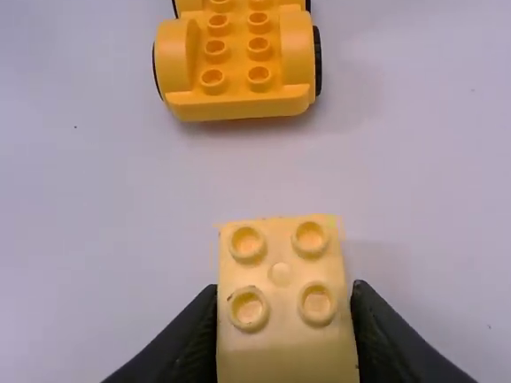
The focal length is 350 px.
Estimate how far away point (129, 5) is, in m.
0.19
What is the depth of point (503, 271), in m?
0.10
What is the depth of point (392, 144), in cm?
13.2
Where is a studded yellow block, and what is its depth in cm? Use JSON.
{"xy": [286, 332], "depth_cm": 8.2}
